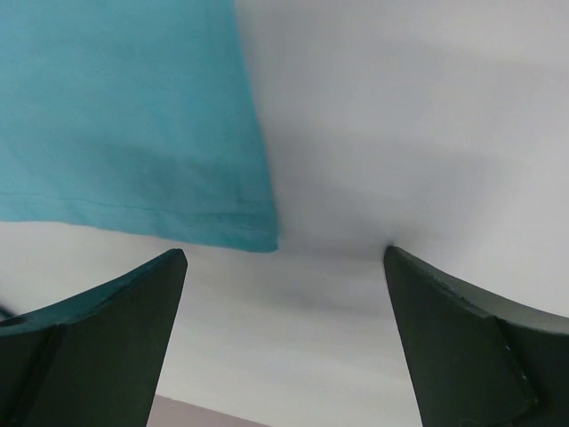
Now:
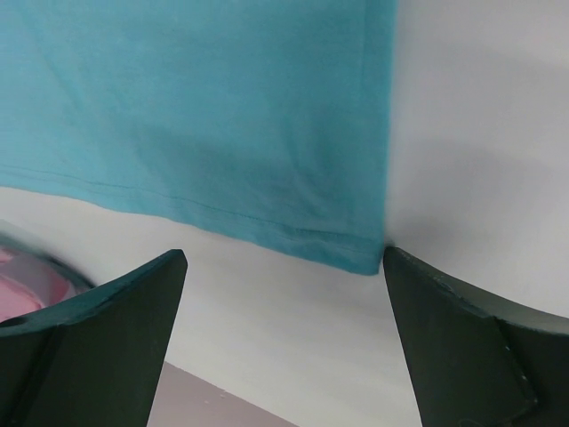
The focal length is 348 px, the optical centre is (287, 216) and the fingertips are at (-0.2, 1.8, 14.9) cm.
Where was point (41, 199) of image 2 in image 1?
out of view
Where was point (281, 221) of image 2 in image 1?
[175, 209]
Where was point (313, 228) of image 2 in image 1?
[207, 211]
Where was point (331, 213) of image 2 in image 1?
[220, 194]
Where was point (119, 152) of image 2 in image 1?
out of view
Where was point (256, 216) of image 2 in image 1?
[151, 207]
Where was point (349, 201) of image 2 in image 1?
[235, 180]
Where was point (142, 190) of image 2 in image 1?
[28, 195]
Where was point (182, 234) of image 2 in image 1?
[80, 237]
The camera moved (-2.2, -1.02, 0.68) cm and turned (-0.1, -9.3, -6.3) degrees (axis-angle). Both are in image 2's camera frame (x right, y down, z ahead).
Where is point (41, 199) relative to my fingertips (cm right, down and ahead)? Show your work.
Same point in image 1: out of view, so can't triangulate
Estimated depth ≈ 24.9 cm
Right of the camera ≈ -17.8 cm
Down from the camera ≈ -1.2 cm
Offset = (right, down, depth) - fingertips = (-17.8, -1.2, 24.9) - (-0.2, 1.8, 14.9) = (-17.6, -3.0, 10.0) cm
Is that point where the fingertips would close? no
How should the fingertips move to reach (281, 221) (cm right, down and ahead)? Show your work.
Same point in image 1: (175, 209)
Lens distortion: small
With the camera's turn undone = (175, 209) rotated by (0.1, 9.3, 6.3) degrees = (236, 200)
Disparity in x = 236 - 281 = -45 px
Pixels from centre = 236 - 287 = -51 px
Depth = (focal length · move right - pixels from centre · move ahead) / disparity = (348 · (-2.2) - (-51) · 0.68) / (-45) = (-765.6 - (-34.68)) / (-45) = -730.92 / (-45) = 16.2 cm
Right of the camera = (x - centre x) · depth / focal length = (281 - 287) · 16.2 / 348 = -0.3 cm
Down from the camera = (y - centre y) · depth / focal length = (221 - 216) · 16.2 / 348 = 0.2 cm
Offset = (right, down, depth) - fingertips = (-0.3, 0.2, 16.2) - (-0.2, 1.8, 14.9) = (-0.1, -1.6, 1.3) cm
Is that point where the fingertips would close? no
